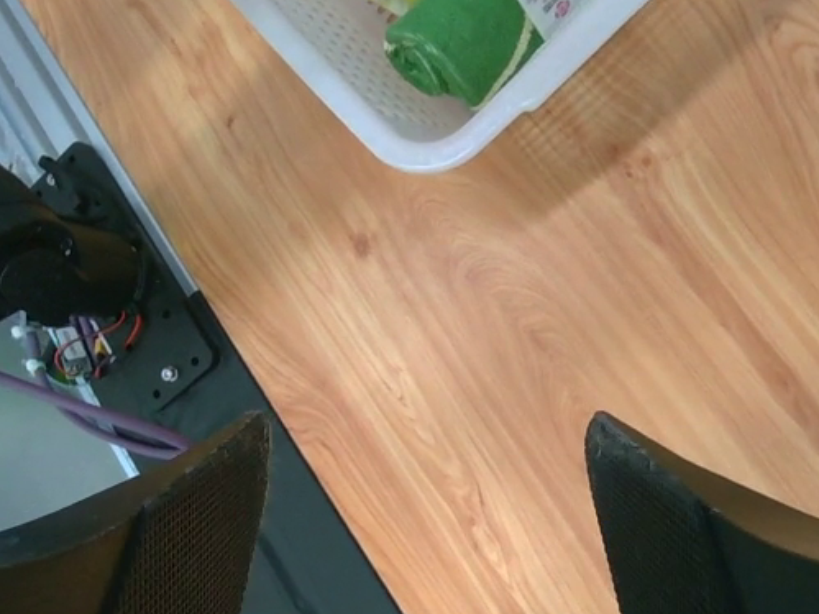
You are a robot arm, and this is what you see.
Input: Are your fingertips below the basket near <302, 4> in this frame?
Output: yes
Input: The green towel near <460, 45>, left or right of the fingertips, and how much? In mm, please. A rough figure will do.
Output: right by 14 millimetres
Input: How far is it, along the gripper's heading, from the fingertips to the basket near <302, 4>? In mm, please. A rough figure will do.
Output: roughly 290 millimetres
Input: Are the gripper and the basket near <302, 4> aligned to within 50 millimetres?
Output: no
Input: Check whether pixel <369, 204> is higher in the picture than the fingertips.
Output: yes
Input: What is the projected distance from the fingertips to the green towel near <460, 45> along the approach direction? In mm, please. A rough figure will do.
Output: roughly 223 millimetres
